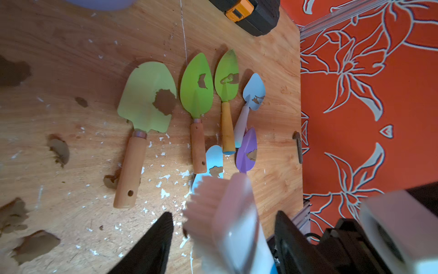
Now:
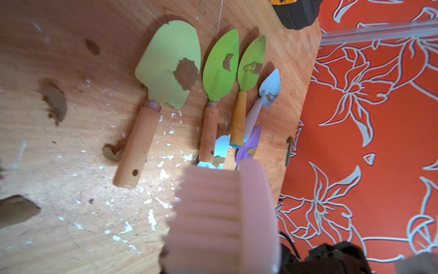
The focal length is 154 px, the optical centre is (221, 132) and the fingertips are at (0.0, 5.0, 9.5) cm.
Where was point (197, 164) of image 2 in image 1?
[195, 178]
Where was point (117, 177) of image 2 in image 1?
[115, 200]
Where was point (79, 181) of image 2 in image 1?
[89, 211]
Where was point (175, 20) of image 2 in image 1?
[145, 62]
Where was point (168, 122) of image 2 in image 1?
[158, 146]
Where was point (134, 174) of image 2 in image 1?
[129, 194]
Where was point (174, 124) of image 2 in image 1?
[164, 146]
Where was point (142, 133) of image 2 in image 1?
[131, 160]
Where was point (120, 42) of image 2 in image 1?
[102, 92]
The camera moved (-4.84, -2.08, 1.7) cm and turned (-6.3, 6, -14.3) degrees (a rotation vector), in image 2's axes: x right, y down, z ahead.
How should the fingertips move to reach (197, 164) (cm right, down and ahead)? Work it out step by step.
Match in image 1: (195, 178)
Lens distortion: small
Corrected for the turn = (195, 178) rotated by (6.3, -6, 14.3) degrees = (170, 151)
Shift in x = 170 − 197 = -27 px
Pixels from centre = 170 − 221 = -51 px
Depth = (focal length × move right − pixels from centre × move ahead) ÷ shift = (154 × (-4.84) − (-51) × 1.7) ÷ (-27) = (-745.36 − (-86.7)) ÷ (-27) = -658.66 ÷ (-27) = 24.4 cm
Right of the camera ≈ -3.7 cm
Down from the camera ≈ 4.8 cm
From the fingertips = (right, down, depth) − fingertips = (-3.7, 4.8, 24.4) − (0.0, 5.0, 9.5) = (-3.7, -0.2, 14.9) cm
Would the fingertips close on that exact spot? no
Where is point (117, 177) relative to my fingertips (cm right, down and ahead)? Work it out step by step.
Match in image 1: (115, 200)
Lens distortion: small
Corrected for the turn = (115, 200) rotated by (6.3, -6, 14.3) degrees = (81, 154)
Shift in x = 81 − 117 = -36 px
Pixels from centre = 81 − 221 = -140 px
Depth = (focal length × move right − pixels from centre × move ahead) ÷ shift = (154 × (-4.84) − (-140) × 1.7) ÷ (-36) = (-745.36 − (-238)) ÷ (-36) = -507.36 ÷ (-36) = 14.1 cm
Right of the camera ≈ -9.6 cm
Down from the camera ≈ 3.8 cm
From the fingertips = (right, down, depth) − fingertips = (-9.6, 3.8, 14.1) − (0.0, 5.0, 9.5) = (-9.6, -1.2, 4.6) cm
Would the fingertips close on that exact spot? no
